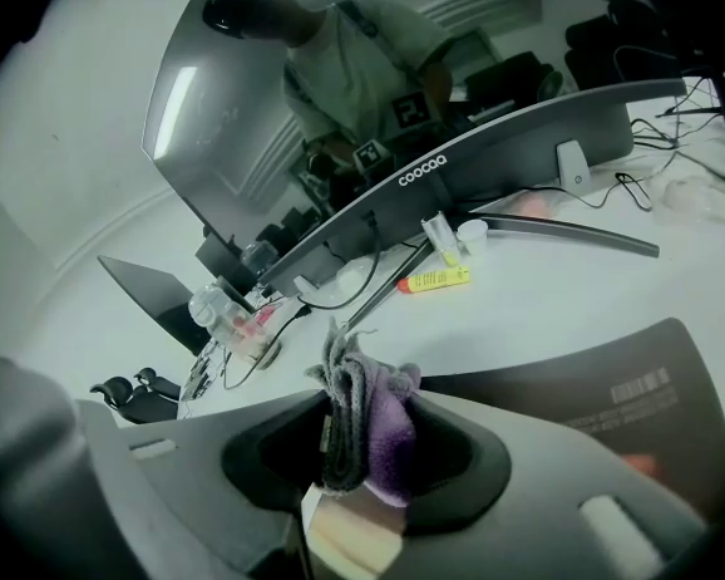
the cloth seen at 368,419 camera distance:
8.2 cm.
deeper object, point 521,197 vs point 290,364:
Point 290,364.
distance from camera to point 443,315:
16.1 cm.
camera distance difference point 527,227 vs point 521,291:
2.3 cm.
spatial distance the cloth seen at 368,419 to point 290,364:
23.3 cm.
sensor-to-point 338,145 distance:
14.6 cm.
